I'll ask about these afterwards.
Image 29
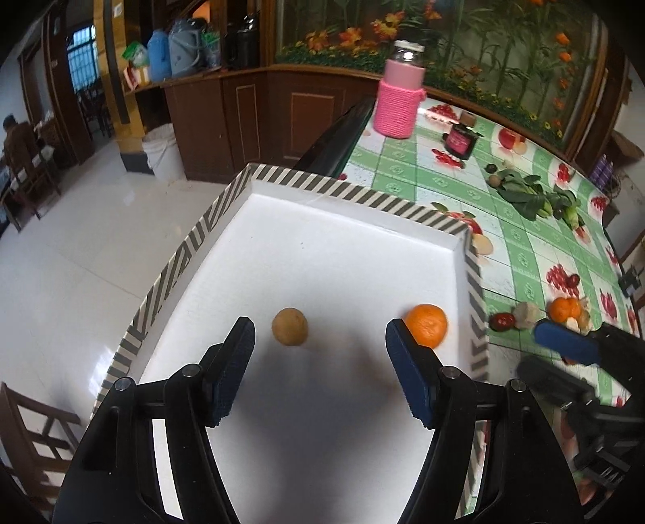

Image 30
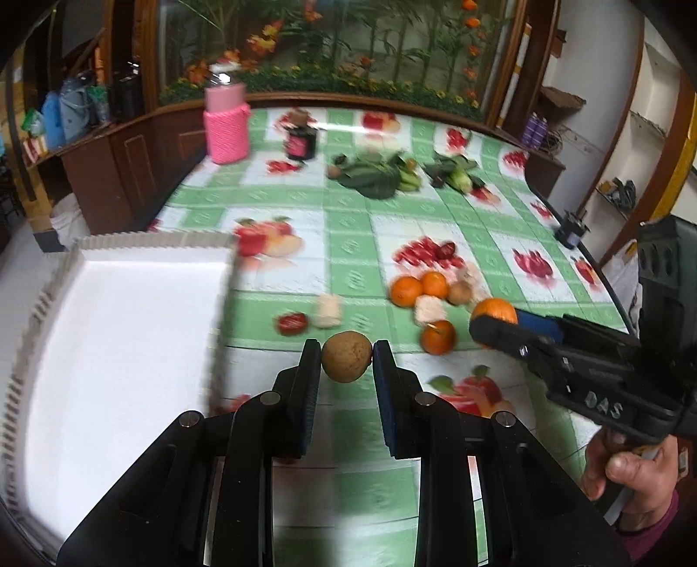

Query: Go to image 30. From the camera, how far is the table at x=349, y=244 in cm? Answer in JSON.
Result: {"value_cm": 30.8}
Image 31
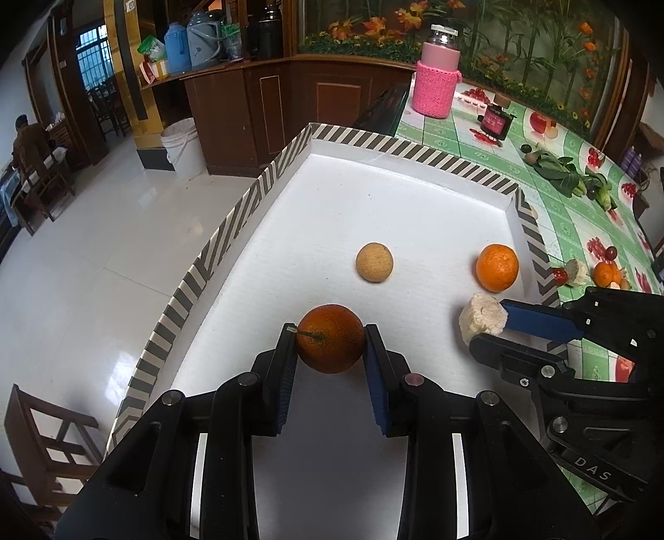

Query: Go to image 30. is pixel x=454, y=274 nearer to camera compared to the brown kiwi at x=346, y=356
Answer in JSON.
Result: {"value": false}
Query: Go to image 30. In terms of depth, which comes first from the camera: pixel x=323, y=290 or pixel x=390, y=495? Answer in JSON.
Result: {"value": "pixel x=390, y=495"}
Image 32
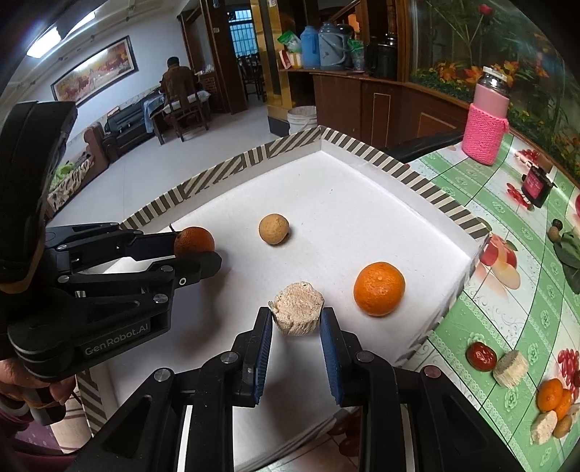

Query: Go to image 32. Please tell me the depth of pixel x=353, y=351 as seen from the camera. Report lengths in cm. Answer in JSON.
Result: {"value_cm": 8.3}
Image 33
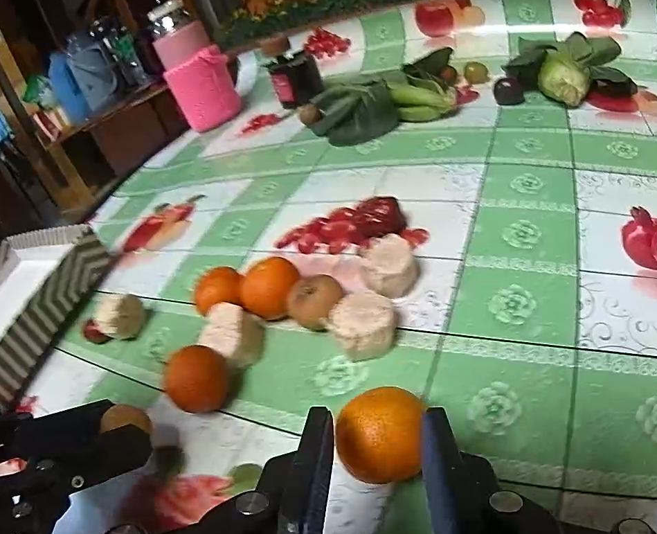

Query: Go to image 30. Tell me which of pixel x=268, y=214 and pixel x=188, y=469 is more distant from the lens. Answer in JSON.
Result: {"value": "pixel x=268, y=214"}
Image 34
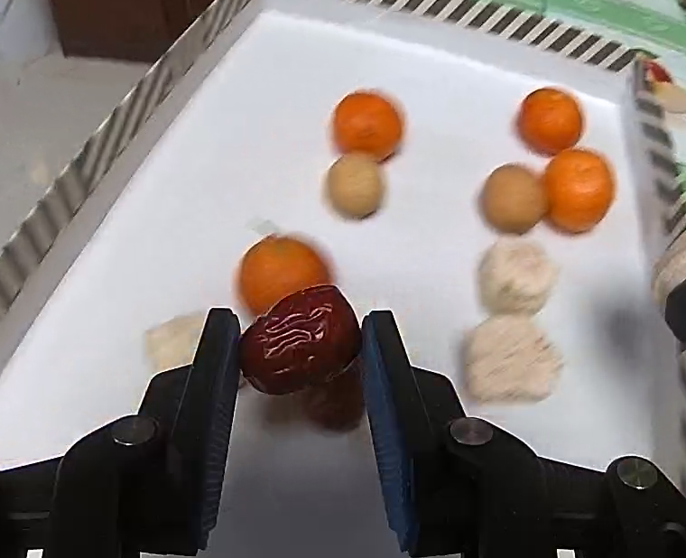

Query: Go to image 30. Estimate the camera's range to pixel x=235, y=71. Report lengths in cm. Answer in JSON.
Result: {"value_cm": 31.1}
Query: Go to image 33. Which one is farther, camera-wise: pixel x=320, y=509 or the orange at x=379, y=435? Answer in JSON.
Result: {"value": "orange at x=379, y=435"}
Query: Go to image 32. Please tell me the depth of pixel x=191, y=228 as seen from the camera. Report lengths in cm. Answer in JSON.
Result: {"value_cm": 14.9}
